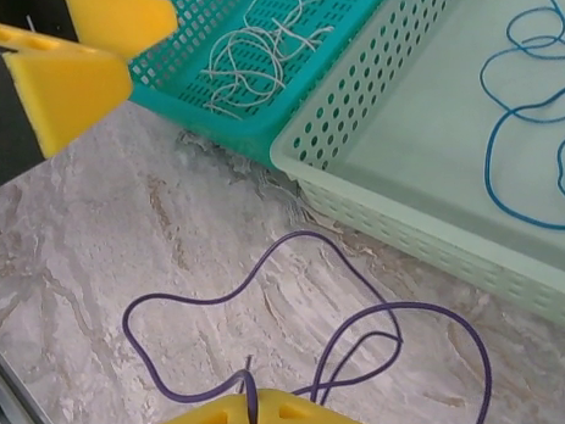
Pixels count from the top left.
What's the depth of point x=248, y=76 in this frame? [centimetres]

Point x=248, y=76 sits about 50.0 centimetres away.

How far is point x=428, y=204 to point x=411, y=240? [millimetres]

Straight line: 71 millimetres.

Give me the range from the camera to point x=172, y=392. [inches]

Around 13.7 inches.

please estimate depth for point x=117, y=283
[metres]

Estimated at 0.417 metres.

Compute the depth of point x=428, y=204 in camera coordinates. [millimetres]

Looks like 367 millimetres.

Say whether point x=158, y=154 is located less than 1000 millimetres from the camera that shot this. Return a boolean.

true

